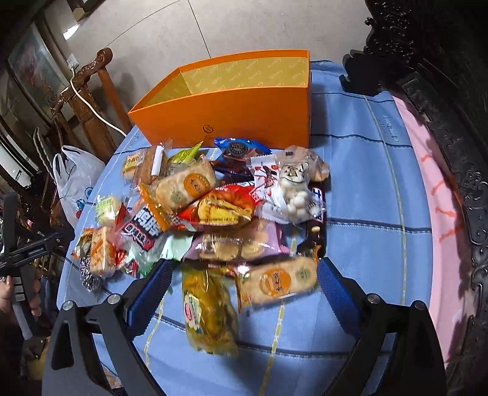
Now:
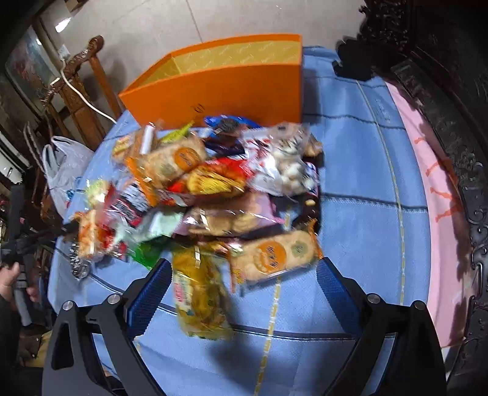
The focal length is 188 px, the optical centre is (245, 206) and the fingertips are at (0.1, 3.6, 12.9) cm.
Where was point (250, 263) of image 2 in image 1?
[256, 288]
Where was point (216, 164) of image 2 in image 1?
[224, 191]
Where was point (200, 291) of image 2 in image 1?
[209, 311]
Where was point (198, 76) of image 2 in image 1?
[206, 97]
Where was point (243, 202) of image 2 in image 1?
[251, 229]
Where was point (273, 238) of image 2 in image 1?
[278, 265]
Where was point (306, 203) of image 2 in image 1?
[311, 230]
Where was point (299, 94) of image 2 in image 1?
[307, 116]
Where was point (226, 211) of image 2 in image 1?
[234, 239]
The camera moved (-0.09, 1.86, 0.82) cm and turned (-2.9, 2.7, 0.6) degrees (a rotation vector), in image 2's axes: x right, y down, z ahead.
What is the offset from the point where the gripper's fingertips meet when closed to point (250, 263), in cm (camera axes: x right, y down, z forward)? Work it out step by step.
Same point in image 1: (256, 288)
Lens distortion: too large to triangulate
Estimated depth ≈ 17.1 cm
Right of the camera = (x - centre x) × depth / focal length = (250 - 245) × 17.1 / 188 = 0.5 cm
Down from the camera = (y - centre y) × depth / focal length = (263 - 206) × 17.1 / 188 = 5.2 cm
From the fingertips = (right, down, depth) - fingertips = (0.5, 5.2, 17.1) - (0.1, 3.6, 12.9) = (0.4, 1.6, 4.2) cm
Between the fingers? no
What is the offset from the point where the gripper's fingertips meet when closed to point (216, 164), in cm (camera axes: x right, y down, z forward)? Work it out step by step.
Same point in image 1: (224, 191)
Lens distortion: small
With the camera's turn undone = (224, 191) rotated by (2.9, -2.7, -0.6) degrees = (215, 182)
Shift in y = 182 - 164 = 18 px
Pixels from centre = 182 - 206 = -24 px
Depth = (focal length × move down - pixels from centre × move ahead) / shift = (188 × 1.86 - (-24) × 0.82) / 18 = (349.68 - (-19.68)) / 18 = 369.36 / 18 = 20.5 cm
Right of the camera ≈ -3.3 cm
Down from the camera ≈ -4.8 cm
From the fingertips = (right, down, depth) - fingertips = (-3.3, -4.8, 20.5) - (0.1, 3.6, 12.9) = (-3.4, -8.4, 7.6) cm
Between the fingers? no
